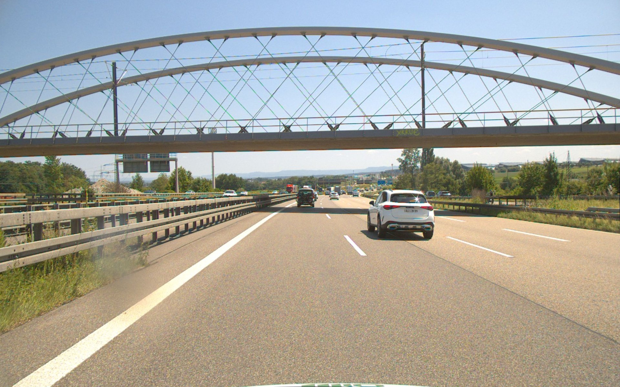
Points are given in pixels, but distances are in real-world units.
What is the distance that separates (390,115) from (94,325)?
36177 mm

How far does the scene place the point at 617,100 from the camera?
153 ft

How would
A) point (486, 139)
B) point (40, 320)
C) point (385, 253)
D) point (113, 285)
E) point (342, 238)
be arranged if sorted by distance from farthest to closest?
point (486, 139) > point (342, 238) > point (385, 253) > point (113, 285) > point (40, 320)

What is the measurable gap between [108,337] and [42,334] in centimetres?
74

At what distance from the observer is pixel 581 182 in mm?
66931

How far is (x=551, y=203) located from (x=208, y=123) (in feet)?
89.3

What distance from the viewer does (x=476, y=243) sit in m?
16.3

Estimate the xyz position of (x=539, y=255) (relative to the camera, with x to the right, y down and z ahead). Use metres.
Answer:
(5.63, 1.57, 13.11)

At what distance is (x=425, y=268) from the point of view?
10.6 m

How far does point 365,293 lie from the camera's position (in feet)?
25.9

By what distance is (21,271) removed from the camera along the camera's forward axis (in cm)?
651

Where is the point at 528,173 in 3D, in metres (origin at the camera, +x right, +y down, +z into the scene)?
(32.58, -2.41, 79.53)

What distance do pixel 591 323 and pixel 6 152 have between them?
56627 mm

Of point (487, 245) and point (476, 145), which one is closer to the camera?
point (487, 245)

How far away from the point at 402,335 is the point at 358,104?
37.0 meters

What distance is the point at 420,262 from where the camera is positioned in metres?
11.7

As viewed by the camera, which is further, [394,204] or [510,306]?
[394,204]

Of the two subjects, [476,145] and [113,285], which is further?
[476,145]

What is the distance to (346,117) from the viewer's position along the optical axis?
1620 inches

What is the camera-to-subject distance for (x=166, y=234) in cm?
1640

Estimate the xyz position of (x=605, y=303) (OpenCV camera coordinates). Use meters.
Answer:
(4.13, 1.54, 7.42)

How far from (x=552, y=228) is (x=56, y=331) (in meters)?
22.9

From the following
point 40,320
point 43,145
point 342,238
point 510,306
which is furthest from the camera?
point 43,145
